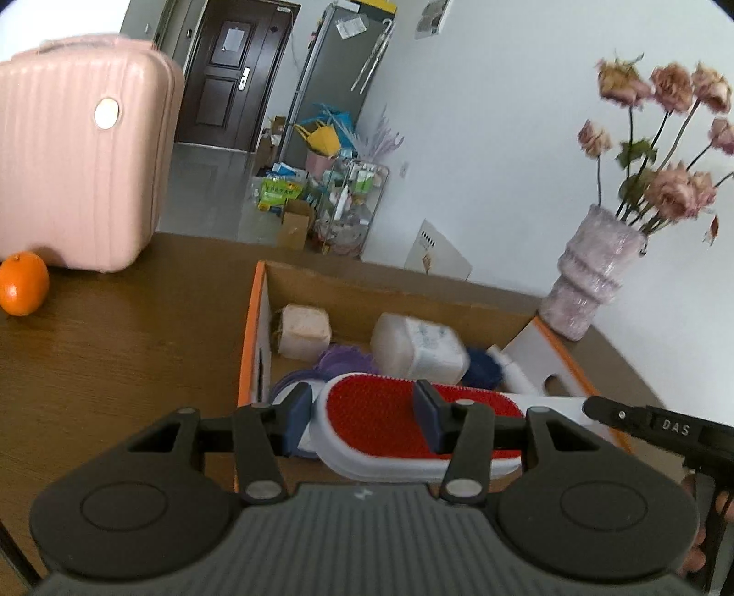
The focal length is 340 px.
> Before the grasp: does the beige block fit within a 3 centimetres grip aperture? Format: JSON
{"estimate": false}
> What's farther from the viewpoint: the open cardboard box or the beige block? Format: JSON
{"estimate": "beige block"}
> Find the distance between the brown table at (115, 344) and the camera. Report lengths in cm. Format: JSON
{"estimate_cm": 23.8}
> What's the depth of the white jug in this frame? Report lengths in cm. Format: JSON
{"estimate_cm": 30.8}
